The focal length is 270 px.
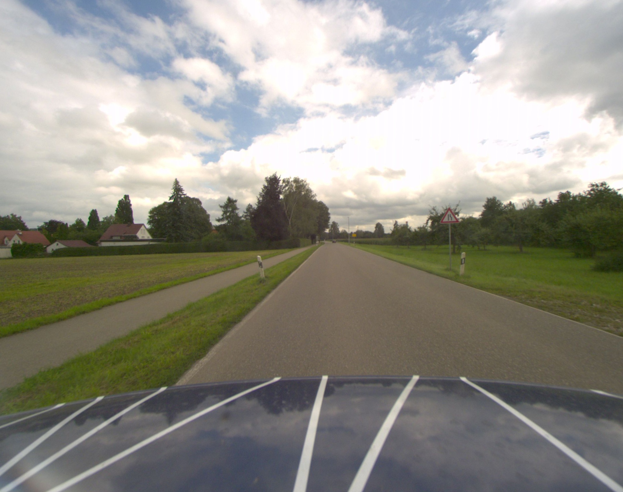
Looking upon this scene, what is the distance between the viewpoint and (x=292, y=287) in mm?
9545

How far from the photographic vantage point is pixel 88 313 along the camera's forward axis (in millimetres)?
8696

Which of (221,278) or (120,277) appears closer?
(221,278)

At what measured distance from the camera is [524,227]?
3419 cm

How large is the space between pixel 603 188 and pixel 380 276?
5553 centimetres

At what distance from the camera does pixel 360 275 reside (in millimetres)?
11914

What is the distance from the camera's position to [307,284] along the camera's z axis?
9.97 m

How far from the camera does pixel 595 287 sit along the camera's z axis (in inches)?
358

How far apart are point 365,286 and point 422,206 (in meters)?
5.76

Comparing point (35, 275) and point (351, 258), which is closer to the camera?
point (351, 258)

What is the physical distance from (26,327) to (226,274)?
34.9ft

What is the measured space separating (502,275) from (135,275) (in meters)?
25.6

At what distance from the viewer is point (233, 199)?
78618mm

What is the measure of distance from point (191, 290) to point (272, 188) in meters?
63.2

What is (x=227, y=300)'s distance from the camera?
852cm

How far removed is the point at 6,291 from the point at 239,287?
16.1 meters

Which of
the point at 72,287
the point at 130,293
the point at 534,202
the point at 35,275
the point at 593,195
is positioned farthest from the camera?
the point at 534,202

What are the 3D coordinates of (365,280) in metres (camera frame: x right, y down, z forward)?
(2.14, 1.33, 10.36)

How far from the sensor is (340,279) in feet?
35.7

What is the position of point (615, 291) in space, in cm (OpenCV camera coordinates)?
(990, 148, 822)

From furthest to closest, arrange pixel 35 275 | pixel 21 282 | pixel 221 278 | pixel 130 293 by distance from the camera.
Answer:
pixel 35 275, pixel 21 282, pixel 221 278, pixel 130 293

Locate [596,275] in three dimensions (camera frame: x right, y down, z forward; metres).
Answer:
(15.62, 1.60, 13.91)

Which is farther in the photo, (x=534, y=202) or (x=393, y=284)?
(x=534, y=202)
